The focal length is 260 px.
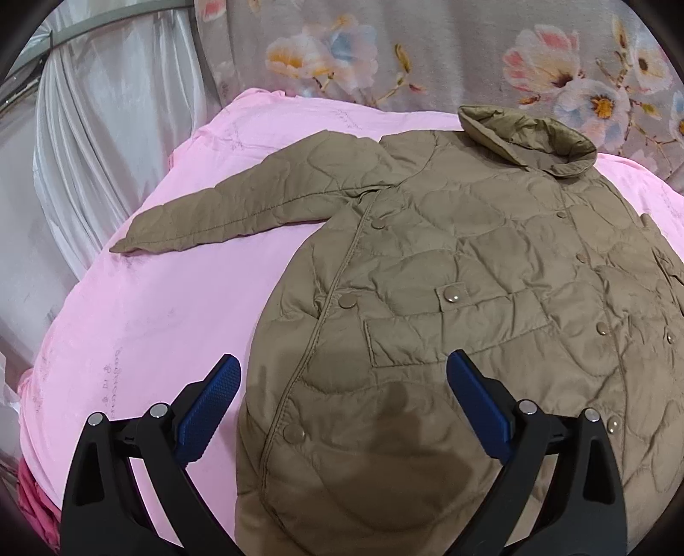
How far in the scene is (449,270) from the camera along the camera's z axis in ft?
0.617

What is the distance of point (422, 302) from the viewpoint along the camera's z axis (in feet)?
0.570

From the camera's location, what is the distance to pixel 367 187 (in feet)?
0.901

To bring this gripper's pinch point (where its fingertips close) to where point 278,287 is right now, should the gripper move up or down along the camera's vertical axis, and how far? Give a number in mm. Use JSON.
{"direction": "up", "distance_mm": 28}

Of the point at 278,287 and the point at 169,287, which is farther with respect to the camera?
the point at 169,287

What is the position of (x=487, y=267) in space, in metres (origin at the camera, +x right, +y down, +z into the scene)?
(0.115, -0.008, 0.185)

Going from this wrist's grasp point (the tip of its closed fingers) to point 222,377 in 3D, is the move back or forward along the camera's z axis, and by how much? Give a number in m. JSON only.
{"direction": "back", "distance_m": 0.040}

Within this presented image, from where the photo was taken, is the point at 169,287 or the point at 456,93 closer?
the point at 169,287

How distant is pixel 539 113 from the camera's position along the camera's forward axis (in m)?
0.364

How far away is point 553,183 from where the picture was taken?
0.870 feet

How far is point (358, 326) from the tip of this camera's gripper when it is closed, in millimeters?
33

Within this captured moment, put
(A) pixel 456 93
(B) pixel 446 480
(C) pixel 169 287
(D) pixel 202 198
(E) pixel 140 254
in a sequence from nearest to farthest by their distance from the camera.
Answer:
(B) pixel 446 480 < (C) pixel 169 287 < (E) pixel 140 254 < (D) pixel 202 198 < (A) pixel 456 93

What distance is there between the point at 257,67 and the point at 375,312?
0.695 m

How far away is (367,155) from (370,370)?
0.890 ft

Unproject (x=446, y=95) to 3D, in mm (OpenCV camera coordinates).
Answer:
(225, -390, 434)

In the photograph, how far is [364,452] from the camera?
0.117 meters

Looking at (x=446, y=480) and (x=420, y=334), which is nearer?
(x=446, y=480)

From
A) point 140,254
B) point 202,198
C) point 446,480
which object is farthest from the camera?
point 202,198

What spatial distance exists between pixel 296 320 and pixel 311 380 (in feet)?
0.139

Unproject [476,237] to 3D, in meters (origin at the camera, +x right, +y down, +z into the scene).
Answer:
(0.117, -0.035, 0.207)

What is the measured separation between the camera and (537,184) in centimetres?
26.7

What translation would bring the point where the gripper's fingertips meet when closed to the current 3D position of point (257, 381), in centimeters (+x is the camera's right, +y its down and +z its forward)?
(-5.1, 2.8, 1.4)

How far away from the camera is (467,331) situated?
156mm

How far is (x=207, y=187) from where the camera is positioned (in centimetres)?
35.1

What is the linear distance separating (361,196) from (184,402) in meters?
0.245

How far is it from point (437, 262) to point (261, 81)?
679 mm

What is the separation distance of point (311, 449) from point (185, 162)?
50.0 centimetres
